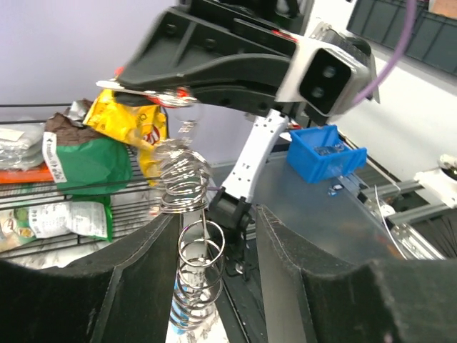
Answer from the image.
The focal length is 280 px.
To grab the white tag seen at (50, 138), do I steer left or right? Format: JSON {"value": "left"}
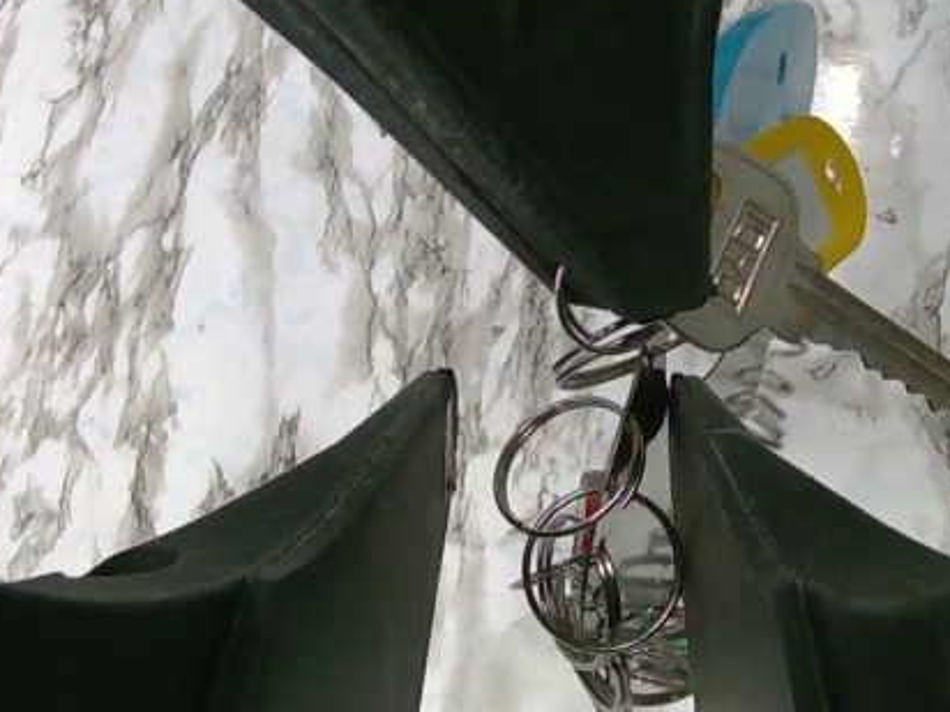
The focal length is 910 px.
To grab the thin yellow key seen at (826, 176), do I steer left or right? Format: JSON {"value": "right"}
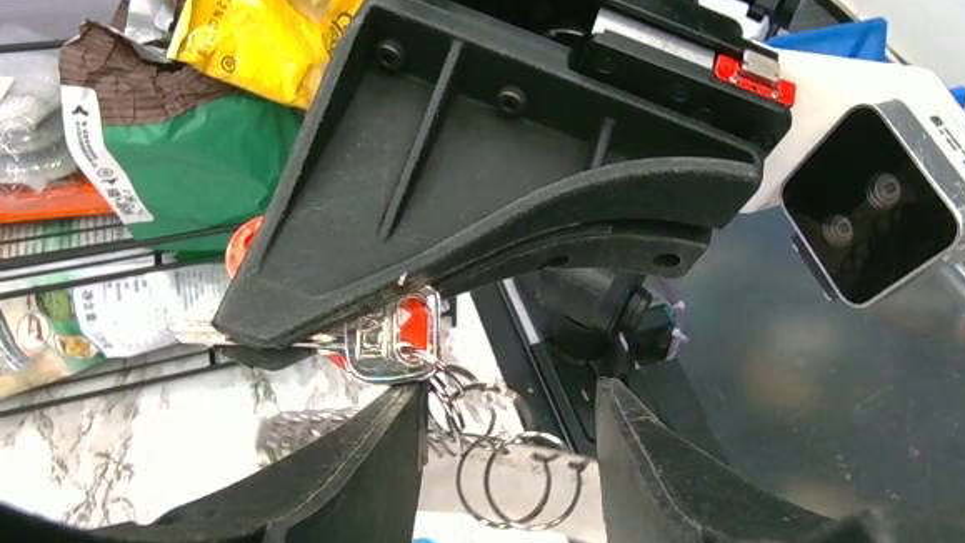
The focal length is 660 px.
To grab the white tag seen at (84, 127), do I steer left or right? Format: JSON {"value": "left"}
